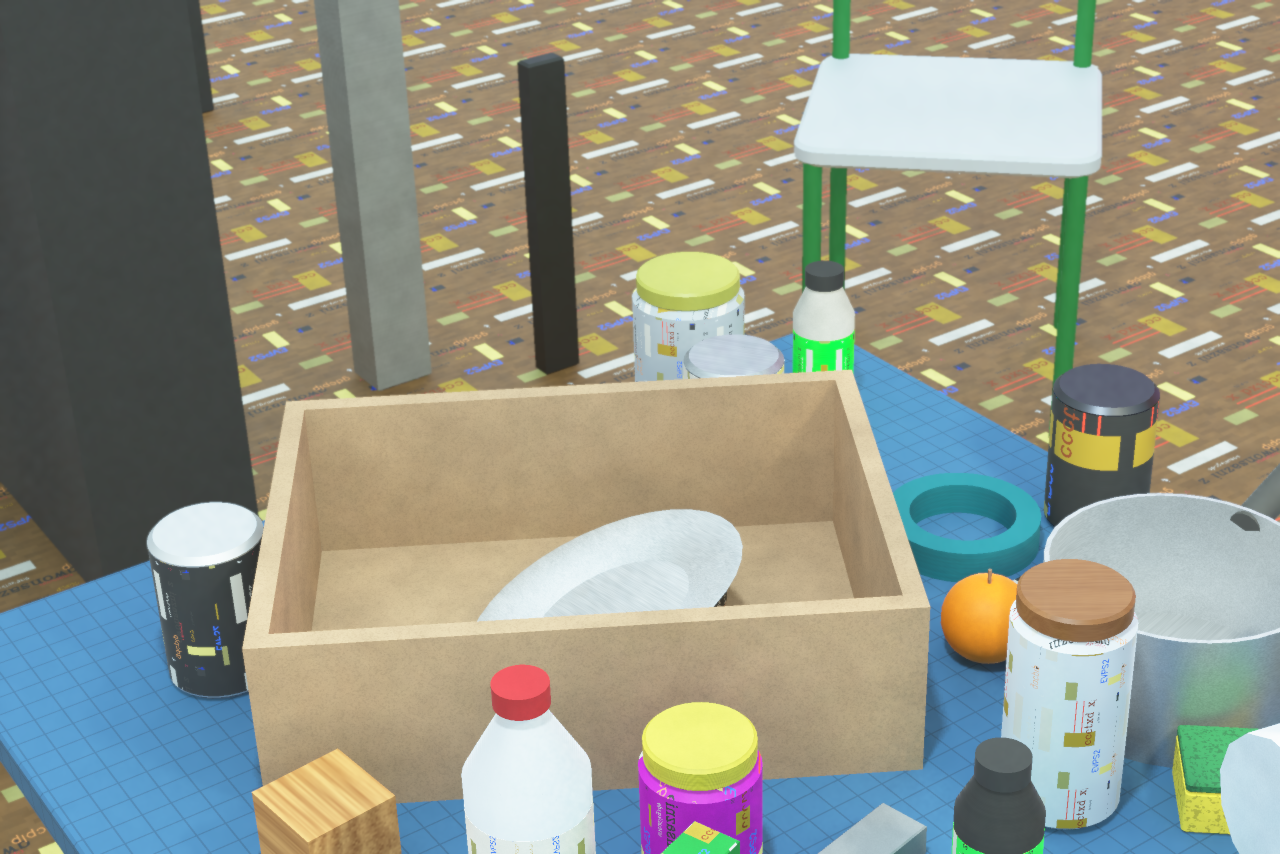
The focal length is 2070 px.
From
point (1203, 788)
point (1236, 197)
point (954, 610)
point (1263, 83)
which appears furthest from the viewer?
point (1263, 83)

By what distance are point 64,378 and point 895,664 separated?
66.50 inches

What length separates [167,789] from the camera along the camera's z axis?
50.21 inches

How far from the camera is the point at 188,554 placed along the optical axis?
4.279 feet

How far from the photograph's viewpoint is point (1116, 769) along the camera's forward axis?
3.950ft

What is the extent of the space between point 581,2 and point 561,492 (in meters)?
3.77

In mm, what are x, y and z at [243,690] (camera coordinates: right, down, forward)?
(-259, 172, 1352)

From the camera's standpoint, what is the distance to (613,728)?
4.069 feet

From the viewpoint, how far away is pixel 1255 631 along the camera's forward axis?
136.7 cm

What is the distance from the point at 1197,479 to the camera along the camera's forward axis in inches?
119.79

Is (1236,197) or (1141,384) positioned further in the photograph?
(1236,197)

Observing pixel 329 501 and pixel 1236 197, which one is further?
pixel 1236 197

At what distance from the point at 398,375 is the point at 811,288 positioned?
183.3 cm

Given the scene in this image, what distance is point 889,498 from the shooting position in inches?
51.94

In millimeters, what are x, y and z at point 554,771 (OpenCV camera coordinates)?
(-43, 174, 1050)

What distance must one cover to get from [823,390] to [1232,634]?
32.3 cm

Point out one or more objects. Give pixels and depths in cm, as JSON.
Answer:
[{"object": "bottle", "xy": [527, 775], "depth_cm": 104.5}]

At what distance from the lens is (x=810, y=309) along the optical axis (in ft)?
5.28
